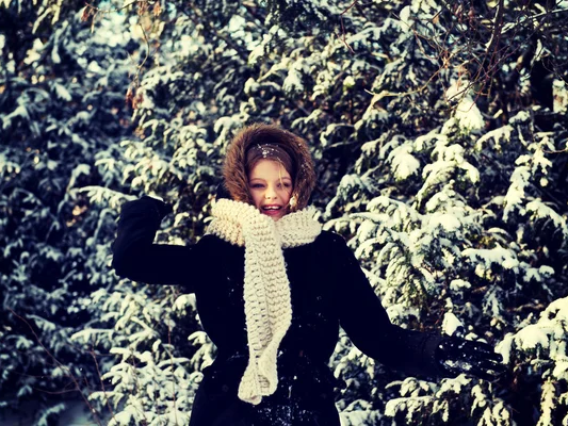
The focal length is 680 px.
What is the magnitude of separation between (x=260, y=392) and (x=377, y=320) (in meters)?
0.56

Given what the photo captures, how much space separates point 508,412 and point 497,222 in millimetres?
1343

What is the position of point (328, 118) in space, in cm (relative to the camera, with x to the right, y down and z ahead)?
(38, -80, 580)

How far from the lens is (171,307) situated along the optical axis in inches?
239

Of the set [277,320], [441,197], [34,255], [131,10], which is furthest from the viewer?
[34,255]

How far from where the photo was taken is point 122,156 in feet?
24.2

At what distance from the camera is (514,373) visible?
4490mm

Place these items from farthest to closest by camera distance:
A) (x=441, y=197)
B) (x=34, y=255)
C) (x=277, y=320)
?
(x=34, y=255)
(x=441, y=197)
(x=277, y=320)

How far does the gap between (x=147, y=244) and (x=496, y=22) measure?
6.09 ft

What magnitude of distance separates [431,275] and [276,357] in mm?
2041

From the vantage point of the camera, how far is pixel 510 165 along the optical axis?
500cm

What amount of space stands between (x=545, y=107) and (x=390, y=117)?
116 cm

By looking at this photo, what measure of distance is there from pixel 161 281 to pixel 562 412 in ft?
10.5

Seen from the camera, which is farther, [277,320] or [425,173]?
[425,173]

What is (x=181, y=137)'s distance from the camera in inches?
227

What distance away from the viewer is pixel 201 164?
5.88 metres

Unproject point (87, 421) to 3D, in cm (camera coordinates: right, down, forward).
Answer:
(-194, 206, 673)

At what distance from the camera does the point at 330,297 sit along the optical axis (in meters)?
2.53

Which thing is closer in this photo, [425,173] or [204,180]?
[425,173]

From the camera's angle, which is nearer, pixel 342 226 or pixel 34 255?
pixel 342 226

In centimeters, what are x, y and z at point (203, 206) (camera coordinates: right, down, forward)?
(-72, -6, 602)

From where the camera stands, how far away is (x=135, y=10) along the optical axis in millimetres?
5703

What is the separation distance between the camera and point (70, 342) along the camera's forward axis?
6938mm
